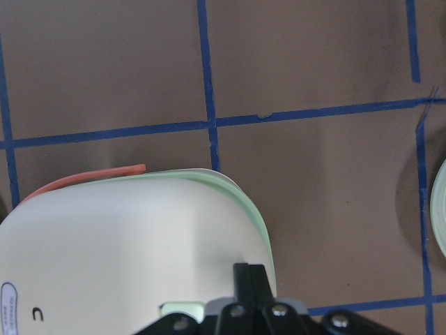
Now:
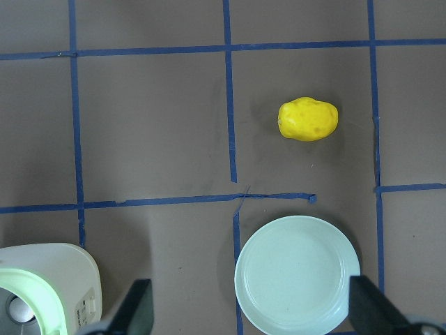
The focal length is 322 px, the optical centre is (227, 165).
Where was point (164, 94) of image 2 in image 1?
out of view
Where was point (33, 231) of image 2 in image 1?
[149, 160]
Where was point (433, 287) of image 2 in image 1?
out of view
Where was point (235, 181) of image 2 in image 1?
[417, 80]
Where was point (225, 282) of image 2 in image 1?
[407, 219]
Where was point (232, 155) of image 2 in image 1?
[413, 45]
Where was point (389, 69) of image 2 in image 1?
out of view
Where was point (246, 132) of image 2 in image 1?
[430, 13]
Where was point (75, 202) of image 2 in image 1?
[205, 119]
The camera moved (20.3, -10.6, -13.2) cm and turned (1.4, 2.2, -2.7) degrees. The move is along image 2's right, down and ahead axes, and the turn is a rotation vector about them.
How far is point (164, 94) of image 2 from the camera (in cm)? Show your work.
In image 1: out of view, so can't triangulate
Depth ≈ 51.4 cm
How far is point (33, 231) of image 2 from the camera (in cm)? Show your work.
In image 1: (149, 160)
Lens distortion: small
Without the rotation = (149, 160) rotated by (-1.4, -2.2, 2.7) degrees = (136, 164)
Parallax in x = 136 − 33 = 103 px
Pixels from centre = 136 − 227 = -91 px
Depth = (focal length × move right − pixels from centre × move ahead) ÷ parallax = (322 × 20.3 − (-91) × (-13.2)) ÷ 103 = (6536.6 − 1201.2) ÷ 103 = 5335.4 ÷ 103 = 51.8 cm
